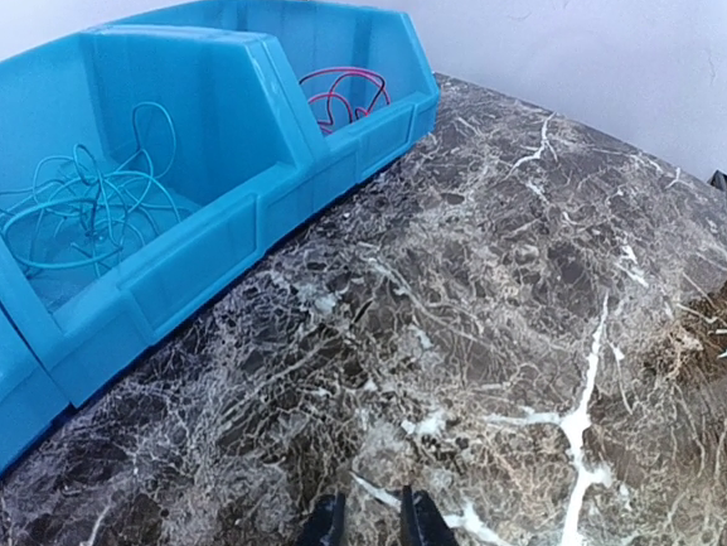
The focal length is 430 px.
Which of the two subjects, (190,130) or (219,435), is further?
(190,130)

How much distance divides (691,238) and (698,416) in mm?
193

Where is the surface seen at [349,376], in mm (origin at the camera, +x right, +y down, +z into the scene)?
(-6, 45, 184)

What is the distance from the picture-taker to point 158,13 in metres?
0.29

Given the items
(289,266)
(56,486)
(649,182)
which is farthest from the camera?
(649,182)

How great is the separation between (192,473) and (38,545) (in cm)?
7.3

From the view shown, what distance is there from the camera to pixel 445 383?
184mm

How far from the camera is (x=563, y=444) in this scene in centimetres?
16.1

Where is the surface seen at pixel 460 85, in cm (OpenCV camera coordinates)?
(12.3, -23.9, 50.7)

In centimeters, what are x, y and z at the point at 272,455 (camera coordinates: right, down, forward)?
(-3.5, 7.0, 15.3)

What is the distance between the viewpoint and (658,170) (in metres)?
0.39

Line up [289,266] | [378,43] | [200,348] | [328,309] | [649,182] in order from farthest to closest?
[649,182], [378,43], [289,266], [328,309], [200,348]

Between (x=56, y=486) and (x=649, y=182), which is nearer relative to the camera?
(x=56, y=486)

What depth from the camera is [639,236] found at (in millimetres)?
285

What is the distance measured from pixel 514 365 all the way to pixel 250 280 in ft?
0.46

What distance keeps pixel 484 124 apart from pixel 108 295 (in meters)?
0.39

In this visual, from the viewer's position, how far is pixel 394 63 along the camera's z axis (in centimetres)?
29.9

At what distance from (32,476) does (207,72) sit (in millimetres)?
207

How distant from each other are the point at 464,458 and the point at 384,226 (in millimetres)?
151

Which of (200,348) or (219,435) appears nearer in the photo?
(219,435)

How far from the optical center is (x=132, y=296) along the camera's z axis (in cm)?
14.1

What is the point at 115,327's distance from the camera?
13.8 cm

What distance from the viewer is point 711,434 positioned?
0.530 feet
